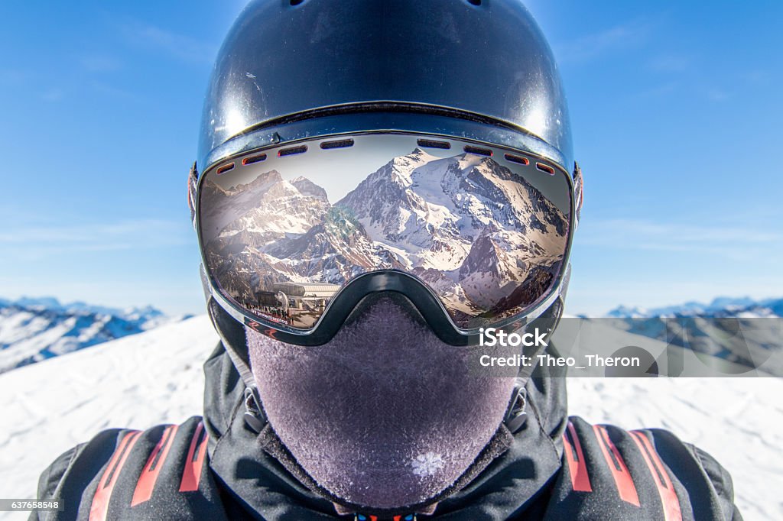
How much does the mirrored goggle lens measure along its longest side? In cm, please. 18.8
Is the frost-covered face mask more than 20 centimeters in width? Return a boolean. false
